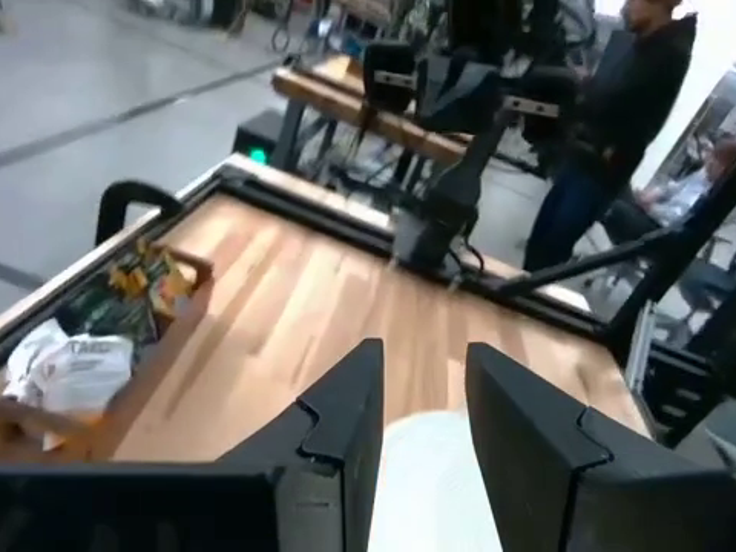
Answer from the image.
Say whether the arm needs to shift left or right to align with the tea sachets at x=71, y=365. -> Easy: left.
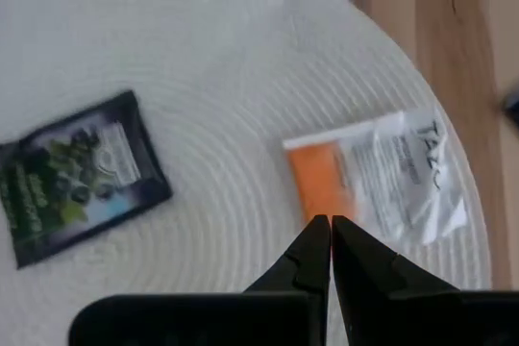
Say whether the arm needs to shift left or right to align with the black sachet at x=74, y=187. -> Easy: left.
